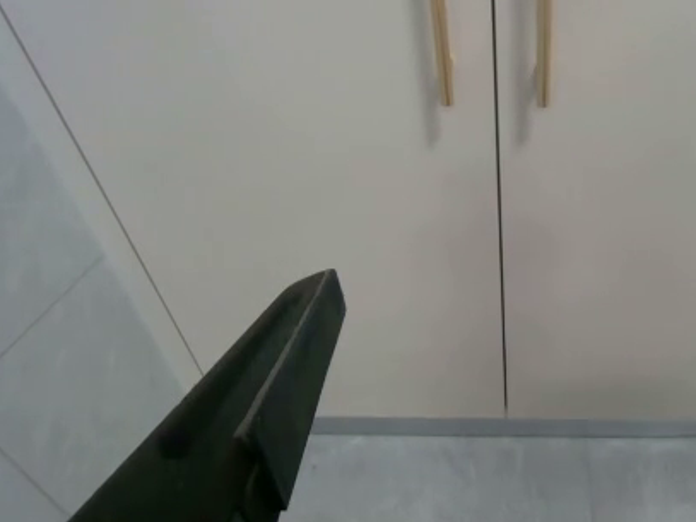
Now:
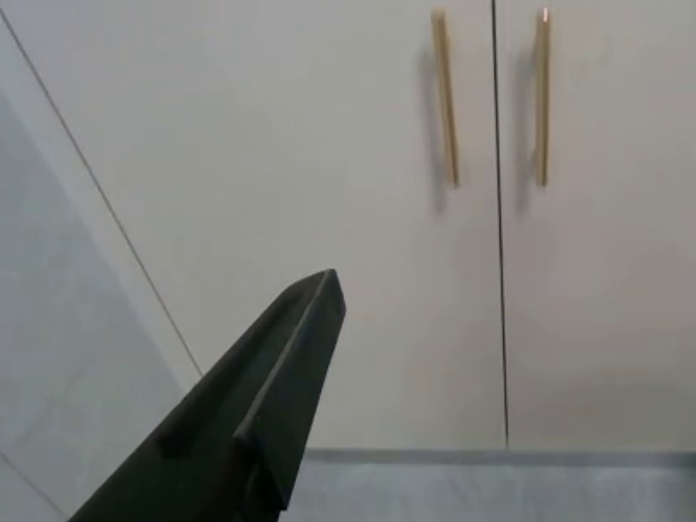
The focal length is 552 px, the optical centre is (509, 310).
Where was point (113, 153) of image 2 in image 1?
[77, 70]
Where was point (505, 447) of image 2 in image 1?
[505, 416]
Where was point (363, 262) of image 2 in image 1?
[351, 199]
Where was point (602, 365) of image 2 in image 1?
[608, 319]
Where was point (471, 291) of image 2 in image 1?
[467, 233]
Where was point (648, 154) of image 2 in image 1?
[661, 71]
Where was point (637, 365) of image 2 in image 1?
[645, 320]
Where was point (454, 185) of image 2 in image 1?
[448, 107]
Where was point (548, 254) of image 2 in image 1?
[550, 189]
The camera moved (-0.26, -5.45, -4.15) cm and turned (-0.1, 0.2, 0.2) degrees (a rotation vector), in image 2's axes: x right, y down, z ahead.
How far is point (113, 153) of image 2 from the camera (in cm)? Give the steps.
Match in image 1: (77, 70)
Lens distortion: too large to triangulate
Estimated depth ≈ 47.5 cm
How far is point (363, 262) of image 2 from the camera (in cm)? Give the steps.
Match in image 1: (351, 199)
Lens distortion: small
Corrected for the turn = (351, 199) rotated by (0.1, -0.2, -0.2) degrees = (348, 198)
Disparity in y = 198 - 262 = -64 px
Pixels from centre = 198 - 310 = -112 px
Depth = (focal length × move down - pixels from centre × move ahead) / disparity = (552 × (-5.45) - (-112) × (-4.15)) / (-64) = (-3008.4 - 464.8) / (-64) = -3473.2 / (-64) = 54.3 cm
